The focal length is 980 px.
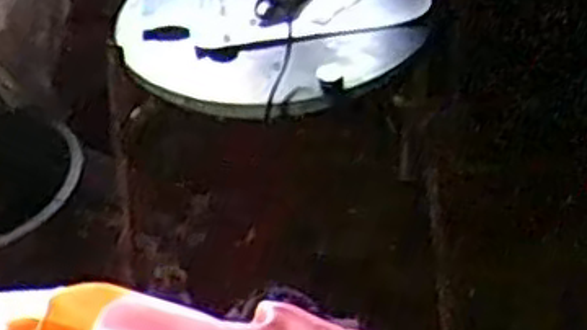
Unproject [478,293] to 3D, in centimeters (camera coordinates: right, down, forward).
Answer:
(23.4, 16.2, 129.2)

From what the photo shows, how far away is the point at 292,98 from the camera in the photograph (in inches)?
41.26

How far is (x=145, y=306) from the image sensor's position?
509 millimetres

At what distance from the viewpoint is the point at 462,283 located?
1278 millimetres

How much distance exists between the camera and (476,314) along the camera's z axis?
1.308 metres

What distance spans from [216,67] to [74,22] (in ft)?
1.978

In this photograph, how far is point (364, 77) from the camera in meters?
1.057

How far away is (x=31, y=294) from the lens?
22.41 inches

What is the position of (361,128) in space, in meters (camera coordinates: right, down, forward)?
(0.075, -0.041, 1.110)

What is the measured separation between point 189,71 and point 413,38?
25.2 cm

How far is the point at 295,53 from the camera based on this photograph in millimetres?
1092

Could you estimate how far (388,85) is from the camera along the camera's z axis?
1.053m

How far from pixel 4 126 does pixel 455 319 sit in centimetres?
69.5

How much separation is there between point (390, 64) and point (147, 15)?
29.9 cm

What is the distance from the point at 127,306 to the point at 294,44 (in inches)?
24.89

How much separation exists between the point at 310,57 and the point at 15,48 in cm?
56.5

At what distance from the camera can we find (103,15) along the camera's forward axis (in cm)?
161.1

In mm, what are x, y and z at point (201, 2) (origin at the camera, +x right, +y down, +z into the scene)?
(-112, -198, 1187)
